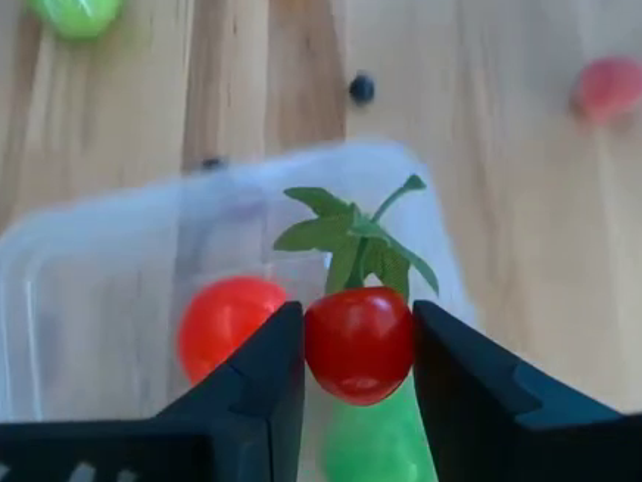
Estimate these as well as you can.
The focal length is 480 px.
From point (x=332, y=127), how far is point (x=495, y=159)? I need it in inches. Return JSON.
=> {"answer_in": 3.5}
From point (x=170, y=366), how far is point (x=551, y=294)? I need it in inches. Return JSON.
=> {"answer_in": 7.6}
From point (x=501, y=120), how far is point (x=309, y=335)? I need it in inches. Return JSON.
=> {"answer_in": 8.3}
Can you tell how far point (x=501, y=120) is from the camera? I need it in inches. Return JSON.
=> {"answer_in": 10.3}
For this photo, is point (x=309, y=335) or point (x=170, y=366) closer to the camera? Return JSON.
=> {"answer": "point (x=309, y=335)"}
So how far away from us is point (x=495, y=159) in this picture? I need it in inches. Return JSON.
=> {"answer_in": 10.1}
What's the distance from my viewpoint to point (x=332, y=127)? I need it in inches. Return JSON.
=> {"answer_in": 10.2}
